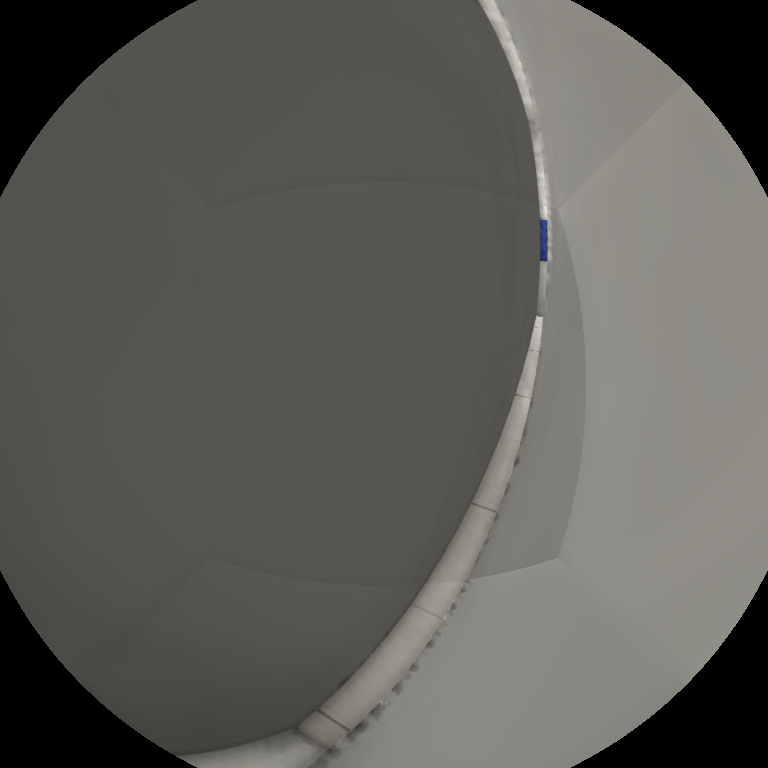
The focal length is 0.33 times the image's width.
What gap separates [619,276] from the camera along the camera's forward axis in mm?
38

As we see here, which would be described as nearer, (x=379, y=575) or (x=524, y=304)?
(x=379, y=575)

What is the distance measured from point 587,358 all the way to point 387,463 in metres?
0.17

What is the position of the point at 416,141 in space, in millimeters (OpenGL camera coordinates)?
(25, 186, -134)

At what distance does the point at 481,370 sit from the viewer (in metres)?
0.42

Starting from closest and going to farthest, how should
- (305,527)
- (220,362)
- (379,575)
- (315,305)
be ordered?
(220,362) → (315,305) → (305,527) → (379,575)

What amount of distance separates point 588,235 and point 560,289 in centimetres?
20.5

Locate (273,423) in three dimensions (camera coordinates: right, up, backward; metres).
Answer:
(-0.048, -0.017, -0.104)

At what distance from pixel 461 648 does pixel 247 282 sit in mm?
182

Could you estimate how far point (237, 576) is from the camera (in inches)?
3.67

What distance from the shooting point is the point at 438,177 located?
171 mm

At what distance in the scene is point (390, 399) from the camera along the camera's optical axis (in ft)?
0.60

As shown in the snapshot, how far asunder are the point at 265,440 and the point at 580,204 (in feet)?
0.62

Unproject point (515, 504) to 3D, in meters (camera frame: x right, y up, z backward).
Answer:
(0.124, -0.113, -0.202)

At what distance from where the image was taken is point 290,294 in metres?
0.10

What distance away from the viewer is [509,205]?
18.30 inches

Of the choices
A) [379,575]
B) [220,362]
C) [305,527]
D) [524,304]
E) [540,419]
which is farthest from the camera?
[524,304]

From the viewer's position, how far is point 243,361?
0.09 meters

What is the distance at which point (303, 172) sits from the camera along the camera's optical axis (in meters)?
0.08

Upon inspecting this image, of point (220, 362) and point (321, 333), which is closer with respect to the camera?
point (220, 362)

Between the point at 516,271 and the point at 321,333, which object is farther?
the point at 516,271

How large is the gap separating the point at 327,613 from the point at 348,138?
14.46 inches

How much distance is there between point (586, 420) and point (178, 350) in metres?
0.13
